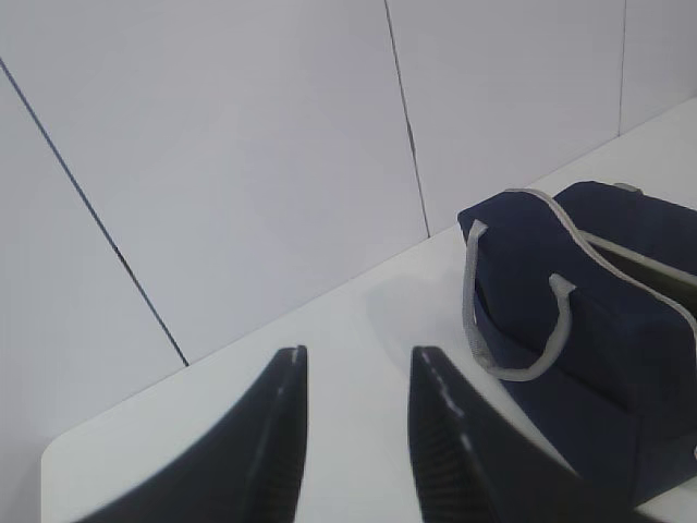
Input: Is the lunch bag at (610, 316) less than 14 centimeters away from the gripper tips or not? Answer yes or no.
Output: No
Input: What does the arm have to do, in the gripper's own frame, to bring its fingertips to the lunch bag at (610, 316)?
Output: Right by 16.9 centimeters; down by 10.0 centimeters; forward by 21.6 centimeters
